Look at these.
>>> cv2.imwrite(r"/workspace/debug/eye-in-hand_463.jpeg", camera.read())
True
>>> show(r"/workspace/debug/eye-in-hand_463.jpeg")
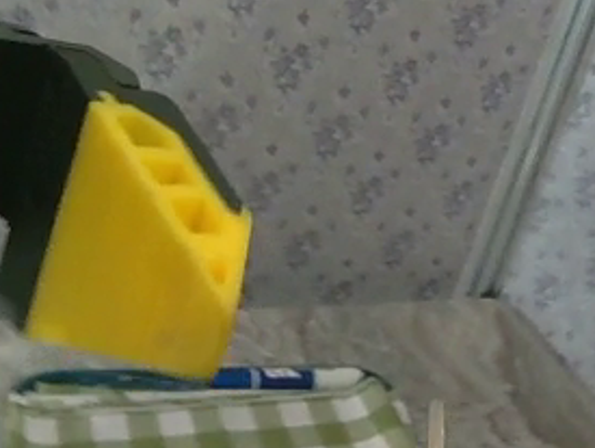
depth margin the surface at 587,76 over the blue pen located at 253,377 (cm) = 15
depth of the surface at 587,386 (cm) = 85
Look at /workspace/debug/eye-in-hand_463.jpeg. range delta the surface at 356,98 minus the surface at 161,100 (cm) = 61
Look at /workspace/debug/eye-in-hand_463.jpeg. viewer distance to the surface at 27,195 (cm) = 20
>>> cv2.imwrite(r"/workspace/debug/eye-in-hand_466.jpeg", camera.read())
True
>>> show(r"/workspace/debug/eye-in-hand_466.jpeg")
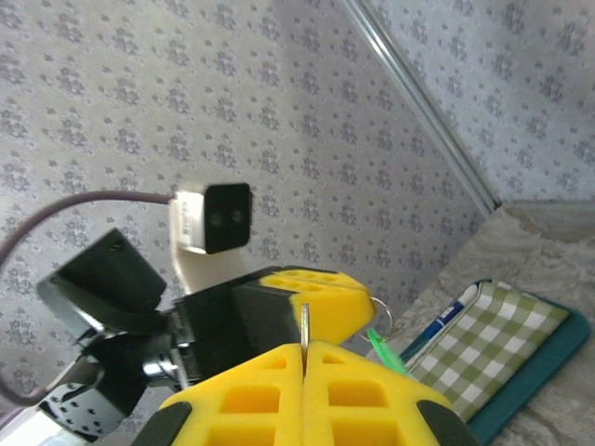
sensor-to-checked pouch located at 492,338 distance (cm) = 56
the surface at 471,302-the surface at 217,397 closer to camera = surface at 217,397
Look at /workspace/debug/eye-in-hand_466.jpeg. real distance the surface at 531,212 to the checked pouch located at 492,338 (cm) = 33
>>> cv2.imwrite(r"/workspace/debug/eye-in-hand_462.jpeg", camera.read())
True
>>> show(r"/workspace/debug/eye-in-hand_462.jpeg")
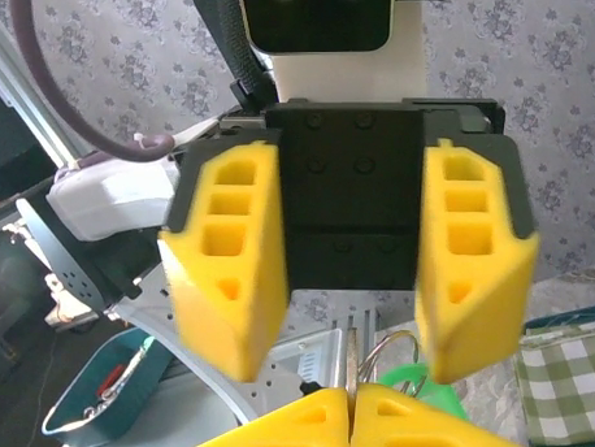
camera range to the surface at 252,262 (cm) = 12
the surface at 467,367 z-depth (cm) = 11
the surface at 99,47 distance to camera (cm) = 69
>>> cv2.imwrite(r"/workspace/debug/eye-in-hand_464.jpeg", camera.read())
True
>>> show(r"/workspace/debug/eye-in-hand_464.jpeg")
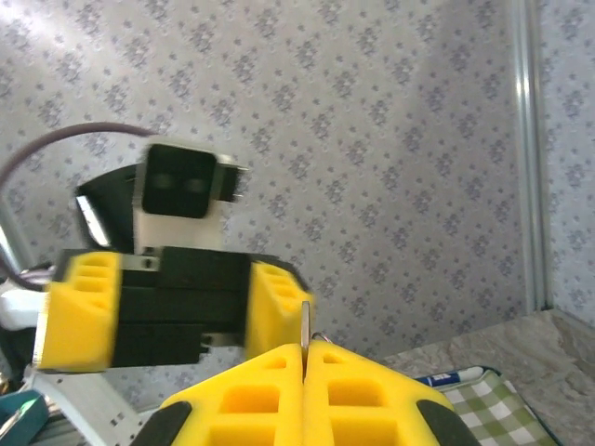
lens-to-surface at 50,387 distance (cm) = 40
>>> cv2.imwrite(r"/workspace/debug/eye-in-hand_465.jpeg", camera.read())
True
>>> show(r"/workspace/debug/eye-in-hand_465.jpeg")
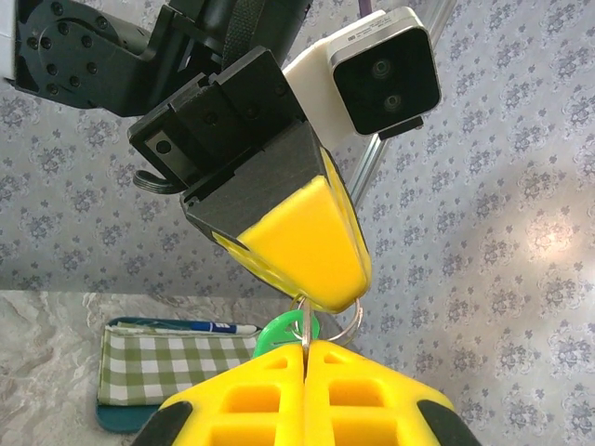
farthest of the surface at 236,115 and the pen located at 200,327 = pen located at 200,327
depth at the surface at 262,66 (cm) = 14
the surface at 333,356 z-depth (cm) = 8
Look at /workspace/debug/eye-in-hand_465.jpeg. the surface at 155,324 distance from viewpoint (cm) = 65
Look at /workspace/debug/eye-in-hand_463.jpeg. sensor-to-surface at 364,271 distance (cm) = 94
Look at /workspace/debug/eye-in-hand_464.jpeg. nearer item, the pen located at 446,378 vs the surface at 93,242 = surface at 93,242
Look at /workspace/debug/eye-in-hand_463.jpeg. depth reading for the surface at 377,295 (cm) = 97
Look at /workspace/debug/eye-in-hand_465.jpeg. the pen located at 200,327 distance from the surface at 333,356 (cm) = 66
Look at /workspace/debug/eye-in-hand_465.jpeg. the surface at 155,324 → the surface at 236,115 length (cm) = 60
